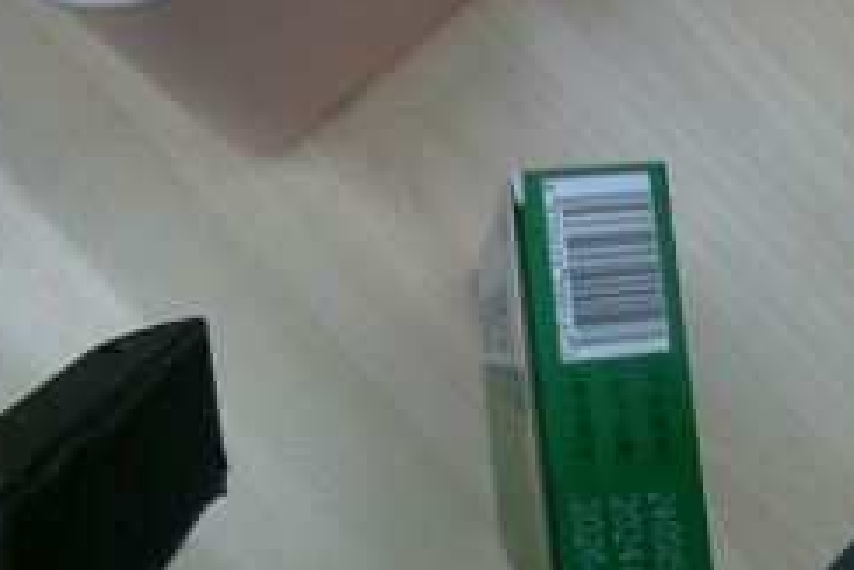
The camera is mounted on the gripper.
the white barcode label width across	18 mm
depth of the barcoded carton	126 mm
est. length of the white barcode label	31 mm
